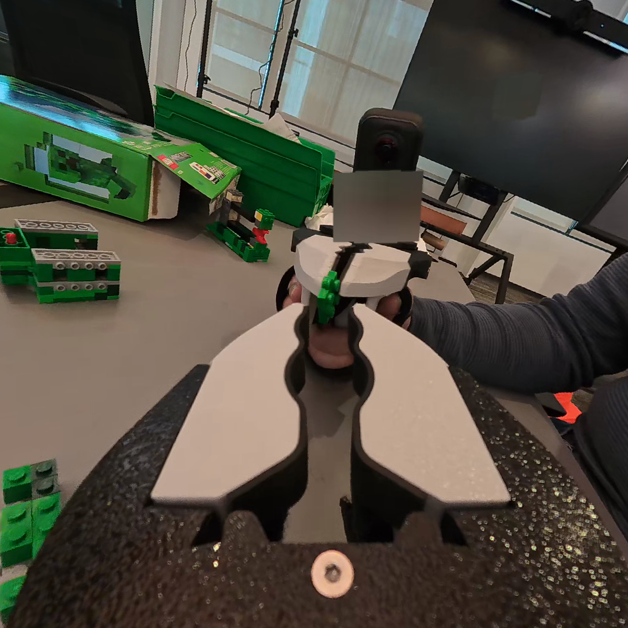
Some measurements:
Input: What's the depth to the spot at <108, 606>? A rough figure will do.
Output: 45 millimetres
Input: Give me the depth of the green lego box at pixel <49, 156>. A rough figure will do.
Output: 382 millimetres
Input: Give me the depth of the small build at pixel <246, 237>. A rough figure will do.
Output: 436 millimetres
